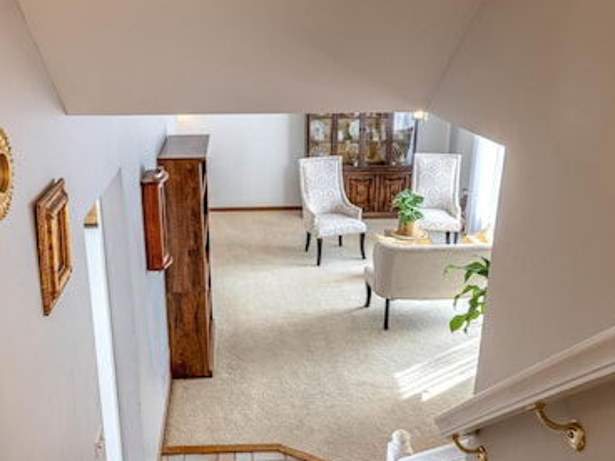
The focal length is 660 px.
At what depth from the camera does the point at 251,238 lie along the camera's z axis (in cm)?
815

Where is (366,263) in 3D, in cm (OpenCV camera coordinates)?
(65, 36, 737)

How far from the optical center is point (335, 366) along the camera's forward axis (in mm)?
5329

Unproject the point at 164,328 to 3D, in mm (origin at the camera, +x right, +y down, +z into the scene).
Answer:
(-1045, 713, 4774)

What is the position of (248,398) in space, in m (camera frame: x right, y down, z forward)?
(-0.44, 1.24, 4.87)

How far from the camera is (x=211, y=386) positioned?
5.02 meters

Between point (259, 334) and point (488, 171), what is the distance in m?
3.22

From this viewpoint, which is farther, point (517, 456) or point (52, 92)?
point (52, 92)

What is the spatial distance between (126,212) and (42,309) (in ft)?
5.26

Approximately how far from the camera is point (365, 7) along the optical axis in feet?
5.57

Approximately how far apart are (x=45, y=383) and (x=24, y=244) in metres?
0.41

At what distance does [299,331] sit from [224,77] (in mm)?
4134

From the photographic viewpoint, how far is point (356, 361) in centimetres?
540

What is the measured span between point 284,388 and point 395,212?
4.27 meters

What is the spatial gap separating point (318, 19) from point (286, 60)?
198 millimetres

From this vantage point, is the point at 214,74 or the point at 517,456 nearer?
the point at 517,456

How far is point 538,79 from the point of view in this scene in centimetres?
135

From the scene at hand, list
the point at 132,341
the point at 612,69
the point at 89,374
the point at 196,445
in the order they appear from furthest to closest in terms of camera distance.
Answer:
the point at 196,445 > the point at 132,341 > the point at 89,374 > the point at 612,69

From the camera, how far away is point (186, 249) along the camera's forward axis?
4.59m

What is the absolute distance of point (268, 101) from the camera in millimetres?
2077

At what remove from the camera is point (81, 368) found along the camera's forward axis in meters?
2.20

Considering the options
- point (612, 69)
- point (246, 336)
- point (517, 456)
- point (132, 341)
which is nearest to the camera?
point (612, 69)

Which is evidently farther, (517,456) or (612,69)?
(517,456)
